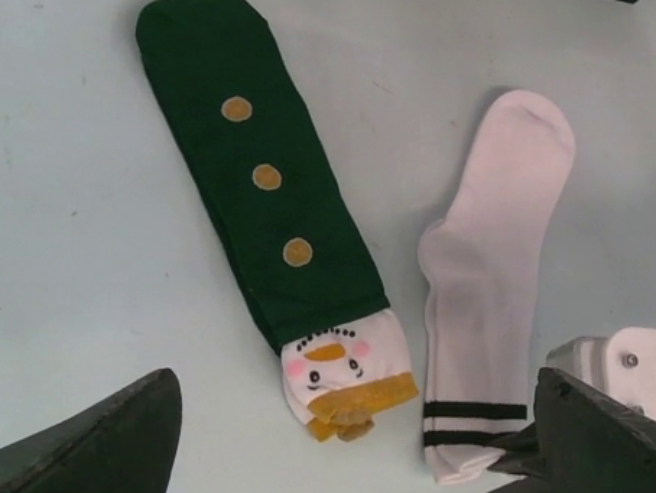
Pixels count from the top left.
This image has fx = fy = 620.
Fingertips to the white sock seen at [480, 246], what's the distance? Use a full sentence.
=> From the fingertips, the distance to the white sock seen at [480, 246] comes to 0.291 meters.
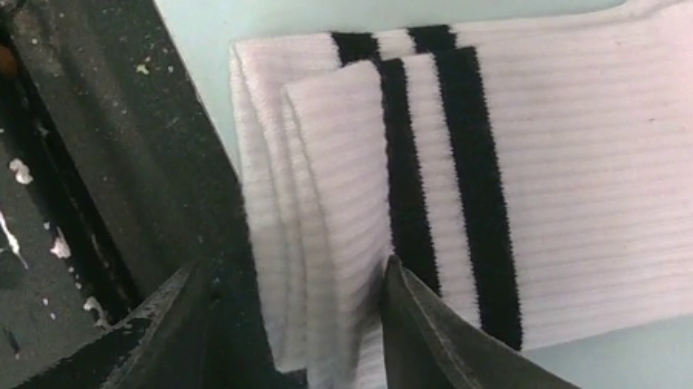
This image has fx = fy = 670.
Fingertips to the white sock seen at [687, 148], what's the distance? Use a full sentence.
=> From the fingertips, the distance to the white sock seen at [687, 148] comes to 0.098 meters.
